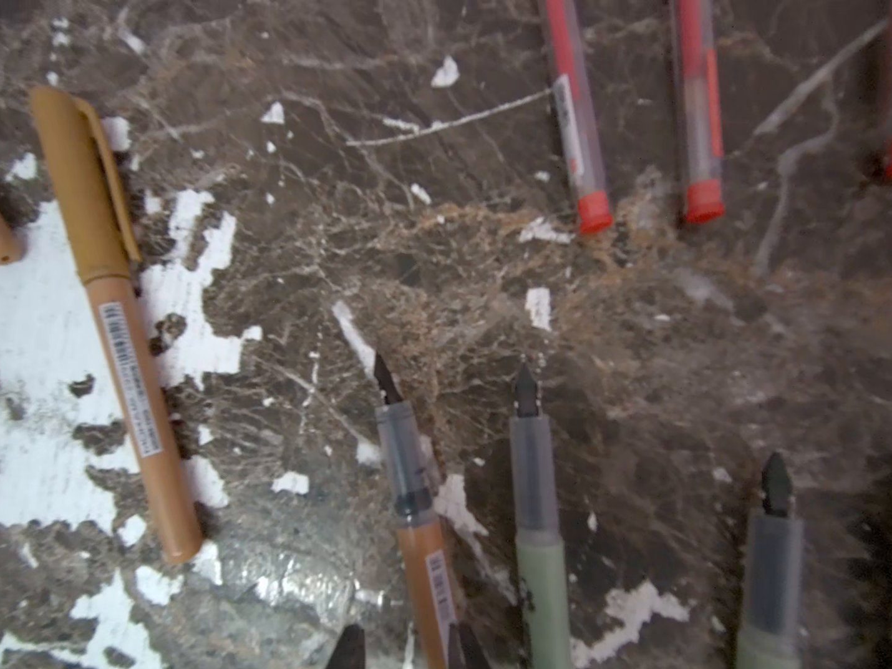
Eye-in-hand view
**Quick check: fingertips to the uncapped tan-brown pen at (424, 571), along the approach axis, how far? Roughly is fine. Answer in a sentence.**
Along the gripper's pointing direction, the uncapped tan-brown pen at (424, 571) lies ahead of the fingertips by 15 millimetres.

